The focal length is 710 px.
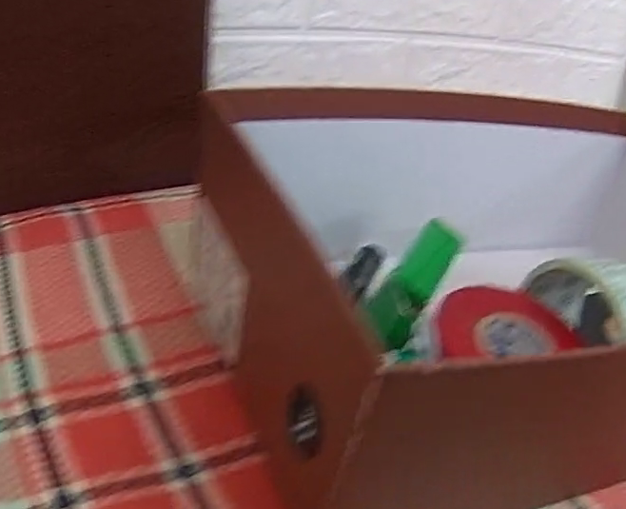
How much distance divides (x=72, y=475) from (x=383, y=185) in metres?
0.216

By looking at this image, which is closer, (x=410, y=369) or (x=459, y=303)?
(x=410, y=369)

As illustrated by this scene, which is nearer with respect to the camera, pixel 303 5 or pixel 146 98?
pixel 146 98

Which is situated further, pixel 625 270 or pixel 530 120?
pixel 530 120

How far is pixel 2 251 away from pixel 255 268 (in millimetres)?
181

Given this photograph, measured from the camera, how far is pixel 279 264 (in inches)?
9.66

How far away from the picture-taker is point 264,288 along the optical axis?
0.857ft

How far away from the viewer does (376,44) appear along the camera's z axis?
53.2cm

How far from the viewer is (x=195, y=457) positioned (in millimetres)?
275

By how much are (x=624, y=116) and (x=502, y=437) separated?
0.907ft

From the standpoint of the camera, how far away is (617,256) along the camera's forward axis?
0.440 m

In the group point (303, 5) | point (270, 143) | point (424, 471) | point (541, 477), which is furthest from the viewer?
point (303, 5)

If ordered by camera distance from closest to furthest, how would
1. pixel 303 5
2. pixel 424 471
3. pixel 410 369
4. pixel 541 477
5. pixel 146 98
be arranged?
pixel 410 369 → pixel 424 471 → pixel 541 477 → pixel 146 98 → pixel 303 5

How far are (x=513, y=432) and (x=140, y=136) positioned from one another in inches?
12.25

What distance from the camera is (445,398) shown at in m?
0.195

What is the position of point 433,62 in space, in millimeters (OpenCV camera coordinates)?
(101, -159, 566)

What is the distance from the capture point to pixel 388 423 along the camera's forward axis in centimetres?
19.5

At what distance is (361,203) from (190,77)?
14.7 cm

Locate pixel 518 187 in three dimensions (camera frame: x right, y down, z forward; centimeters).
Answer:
(12.3, -4.3, 41.4)

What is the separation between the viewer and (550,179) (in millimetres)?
420

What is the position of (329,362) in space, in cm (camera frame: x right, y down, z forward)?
(0.5, 3.2, 21.1)

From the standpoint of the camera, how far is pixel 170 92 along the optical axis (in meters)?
0.439

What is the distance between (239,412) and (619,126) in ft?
0.974
